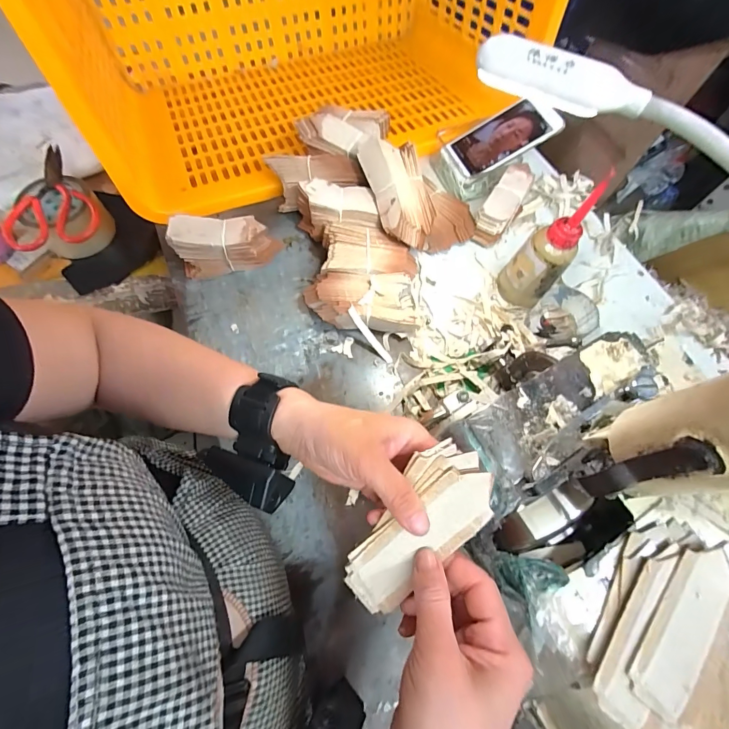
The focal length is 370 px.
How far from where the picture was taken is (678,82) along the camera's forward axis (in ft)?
3.50

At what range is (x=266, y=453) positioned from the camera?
280 mm

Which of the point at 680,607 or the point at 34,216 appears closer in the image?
the point at 680,607

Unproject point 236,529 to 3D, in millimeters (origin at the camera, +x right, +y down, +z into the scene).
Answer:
(-99, 127, 286)

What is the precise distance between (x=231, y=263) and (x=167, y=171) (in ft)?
0.62

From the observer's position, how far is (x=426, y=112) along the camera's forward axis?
600 millimetres

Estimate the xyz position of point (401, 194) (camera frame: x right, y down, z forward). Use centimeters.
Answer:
(4.3, -19.8, 42.9)

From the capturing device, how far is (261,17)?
2.116 ft

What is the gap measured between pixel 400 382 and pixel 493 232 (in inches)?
9.51

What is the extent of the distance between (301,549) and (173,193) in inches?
19.01

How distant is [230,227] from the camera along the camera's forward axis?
0.45 metres

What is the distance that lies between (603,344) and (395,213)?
0.26 meters

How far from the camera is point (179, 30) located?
626 mm

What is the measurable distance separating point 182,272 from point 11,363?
29.9 cm

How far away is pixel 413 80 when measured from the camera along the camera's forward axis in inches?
25.44

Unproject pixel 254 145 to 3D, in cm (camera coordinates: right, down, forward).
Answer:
(-16.9, -33.5, 56.6)

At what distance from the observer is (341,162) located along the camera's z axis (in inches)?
18.68

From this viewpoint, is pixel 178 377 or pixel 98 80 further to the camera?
pixel 98 80

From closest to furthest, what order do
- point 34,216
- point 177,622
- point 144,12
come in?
point 177,622 → point 34,216 → point 144,12

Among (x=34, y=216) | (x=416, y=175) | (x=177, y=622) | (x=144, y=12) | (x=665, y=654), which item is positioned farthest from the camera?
(x=144, y=12)

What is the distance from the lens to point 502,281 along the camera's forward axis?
1.638 feet

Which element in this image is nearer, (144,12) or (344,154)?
(344,154)

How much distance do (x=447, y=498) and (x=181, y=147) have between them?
2.077 feet
